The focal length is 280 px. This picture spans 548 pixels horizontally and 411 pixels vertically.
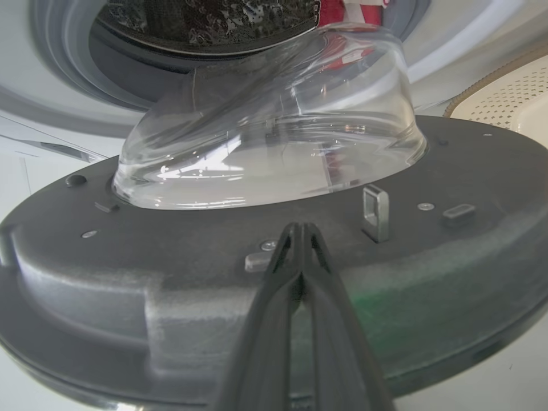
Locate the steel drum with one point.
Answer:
(210, 23)

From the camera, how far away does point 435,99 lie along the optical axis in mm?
435

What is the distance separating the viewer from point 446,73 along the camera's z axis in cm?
35.7

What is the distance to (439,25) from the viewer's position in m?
0.268

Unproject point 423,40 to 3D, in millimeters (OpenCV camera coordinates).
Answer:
(155, -171, 294)

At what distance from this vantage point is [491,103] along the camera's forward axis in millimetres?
386

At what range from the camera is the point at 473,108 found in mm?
413

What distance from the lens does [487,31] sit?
27.2cm

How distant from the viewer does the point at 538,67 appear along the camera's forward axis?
12.24 inches

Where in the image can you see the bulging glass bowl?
(267,132)

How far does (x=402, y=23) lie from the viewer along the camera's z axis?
27.0 centimetres

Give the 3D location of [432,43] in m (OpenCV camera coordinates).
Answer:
(0.169, -0.173, 0.301)
